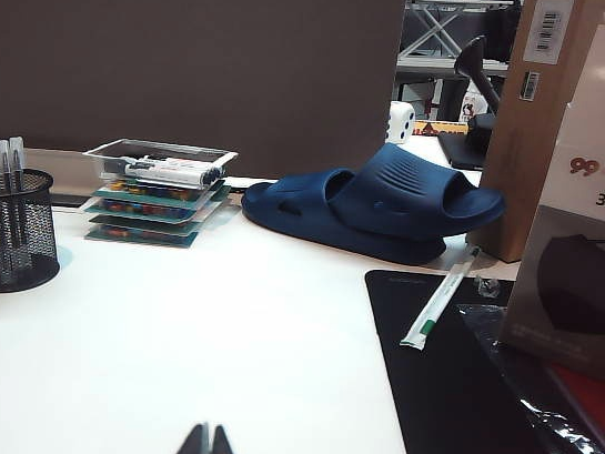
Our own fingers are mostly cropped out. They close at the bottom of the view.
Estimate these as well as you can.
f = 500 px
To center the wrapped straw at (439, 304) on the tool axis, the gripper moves 173 mm to the right and 216 mm down.
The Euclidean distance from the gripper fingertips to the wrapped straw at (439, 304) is 419 mm.
